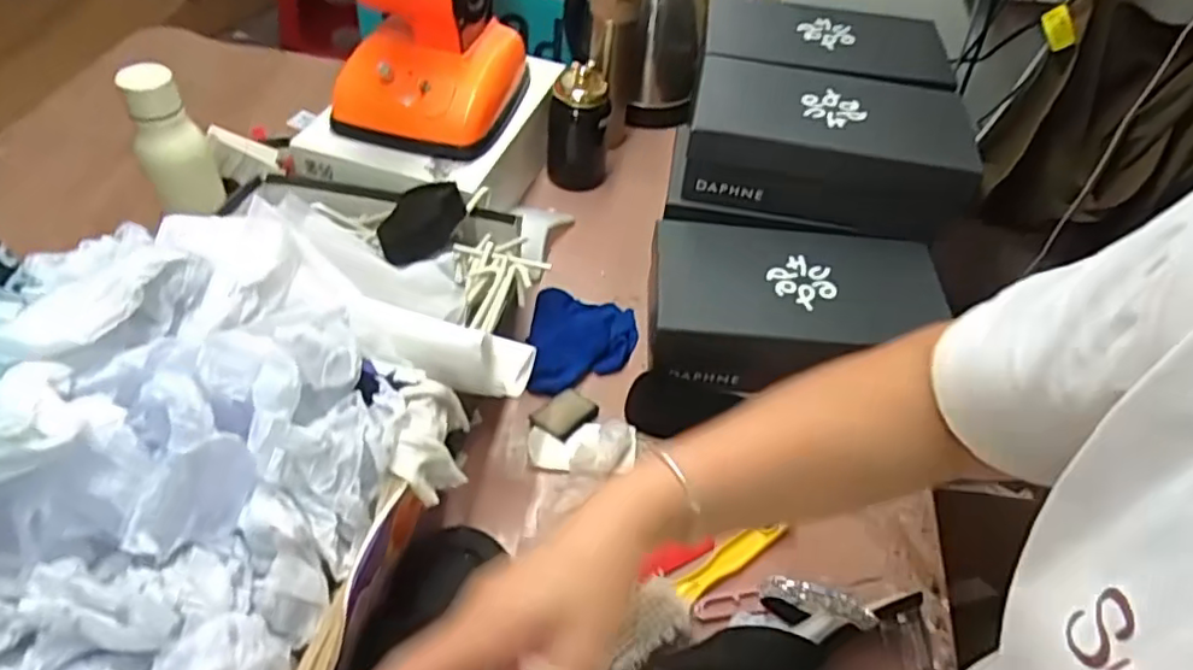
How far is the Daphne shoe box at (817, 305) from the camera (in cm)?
78.4
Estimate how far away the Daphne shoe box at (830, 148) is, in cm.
83.0
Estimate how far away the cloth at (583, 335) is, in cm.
77.8
